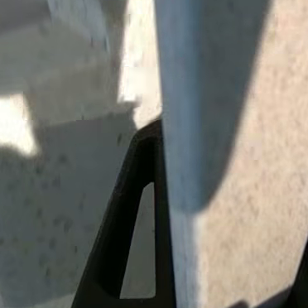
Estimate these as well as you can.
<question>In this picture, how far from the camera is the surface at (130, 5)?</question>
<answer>Roughly 5.1 inches</answer>
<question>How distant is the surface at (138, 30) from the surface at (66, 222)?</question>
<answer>Roughly 2.2 inches</answer>
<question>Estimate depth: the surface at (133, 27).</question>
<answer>Roughly 5.2 inches</answer>
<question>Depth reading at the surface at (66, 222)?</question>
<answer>Roughly 5.9 inches</answer>
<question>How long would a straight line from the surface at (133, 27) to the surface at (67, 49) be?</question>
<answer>Roughly 0.7 inches</answer>
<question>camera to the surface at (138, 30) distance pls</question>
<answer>Roughly 5.3 inches</answer>
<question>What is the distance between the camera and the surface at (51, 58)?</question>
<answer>Roughly 5.3 inches</answer>
